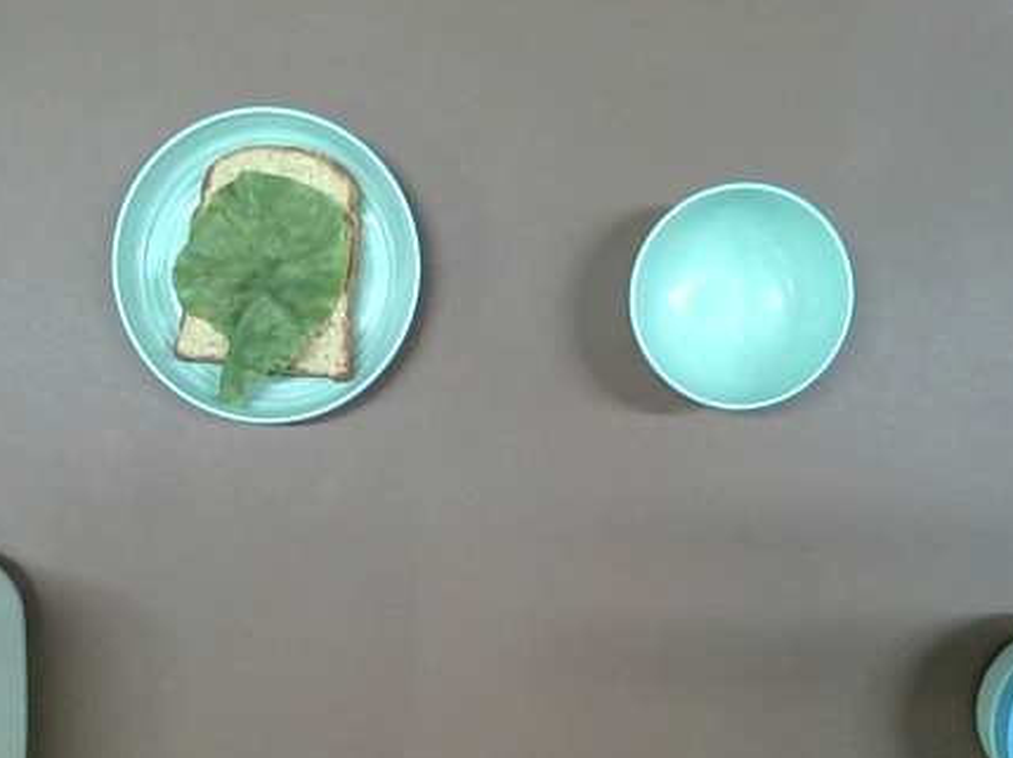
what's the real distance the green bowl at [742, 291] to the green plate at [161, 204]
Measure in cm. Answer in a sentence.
From the green bowl at [742, 291] to the green plate at [161, 204] it is 38.5 centimeters.
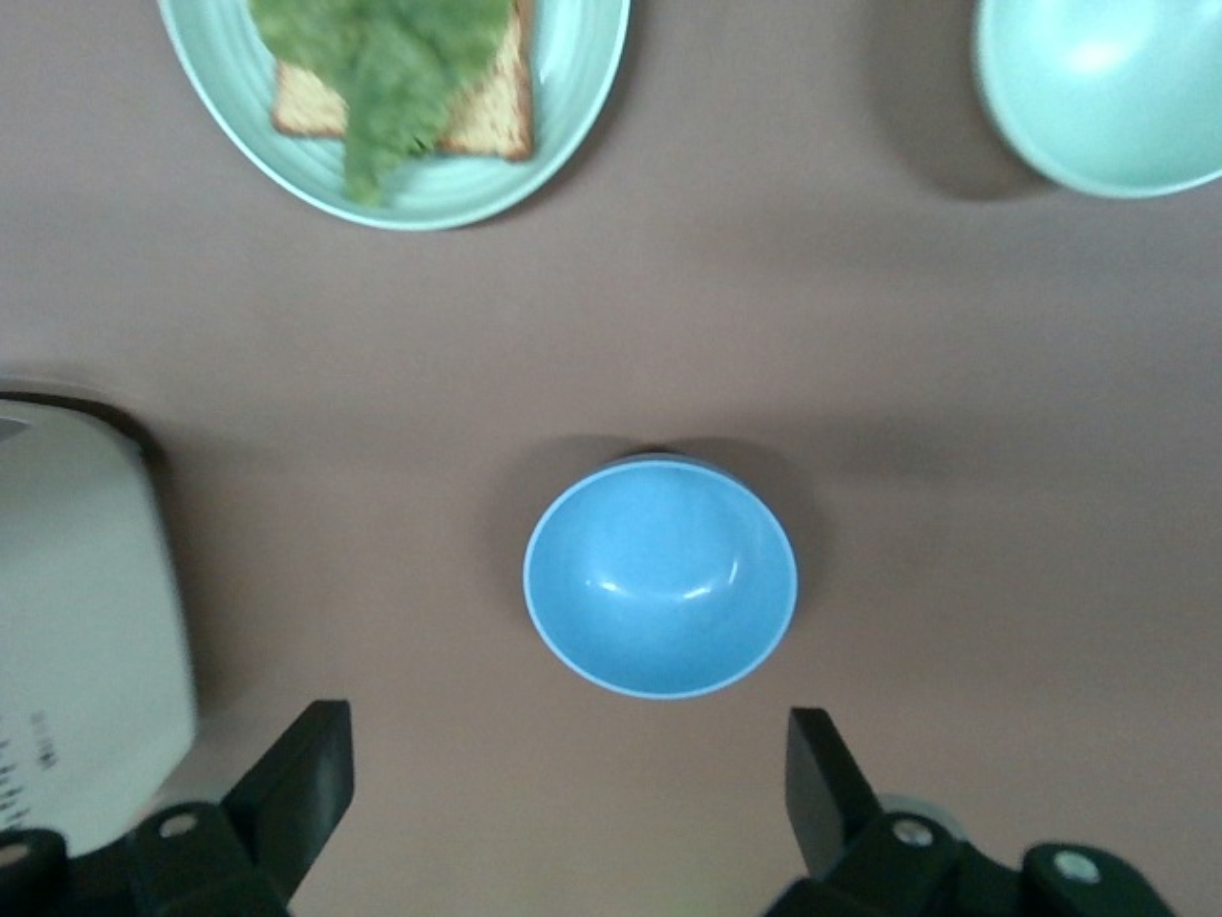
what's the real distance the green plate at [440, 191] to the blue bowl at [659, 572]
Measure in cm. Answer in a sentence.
From the green plate at [440, 191] to the blue bowl at [659, 572] it is 22.6 centimeters.
